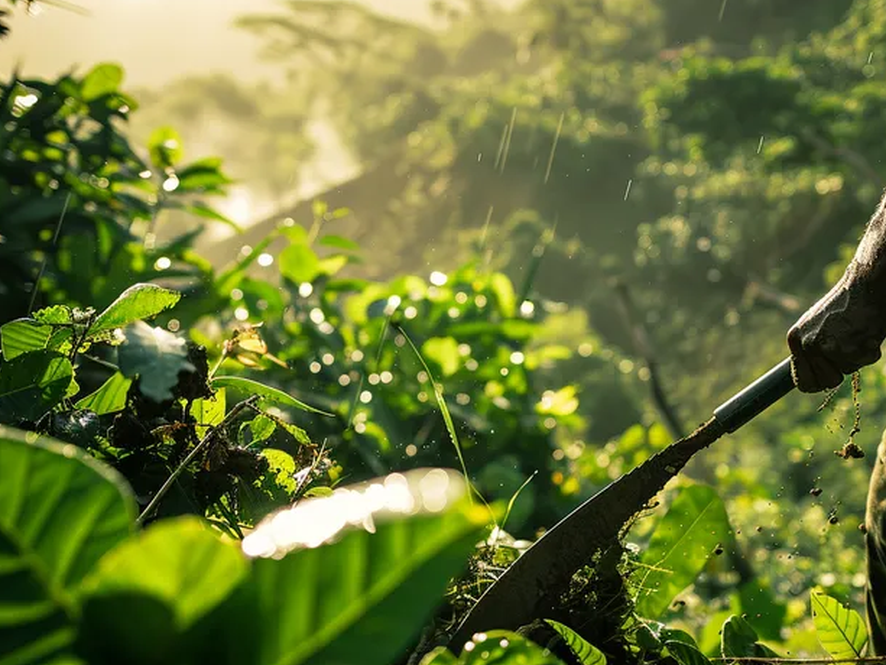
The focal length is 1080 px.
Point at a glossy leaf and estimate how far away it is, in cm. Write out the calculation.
Position in the image: (680, 548)
Edges: (642, 616), (713, 489)
Span in pixels = √((713 − 642)² + (616 − 489)²) = 145 px
Actual span ≈ 15.7 cm
Depth = focal length × actual span ÷ span in pixels = 1080 × 15.7 ÷ 145 = 116.9 cm
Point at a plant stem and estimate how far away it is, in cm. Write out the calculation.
Position in the image: (195, 454)
Edges: (136, 522), (249, 396)
Span in pixels = √((249 − 136)² + (522 − 396)²) = 169 px
Actual span ≈ 15.1 cm
Depth = focal length × actual span ÷ span in pixels = 1080 × 15.1 ÷ 169 = 96.5 cm
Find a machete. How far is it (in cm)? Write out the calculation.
Position in the image: (604, 518)
Edges: (451, 648), (789, 367)
Span in pixels = √((789 − 451)² + (648 − 367)²) = 440 px
Actual span ≈ 43.9 cm
Depth = focal length × actual span ÷ span in pixels = 1080 × 43.9 ÷ 440 = 107.8 cm
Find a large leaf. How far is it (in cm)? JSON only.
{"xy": [333, 590], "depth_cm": 53.4}
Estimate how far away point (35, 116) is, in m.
1.720
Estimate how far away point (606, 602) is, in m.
1.069
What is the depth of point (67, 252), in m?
1.619
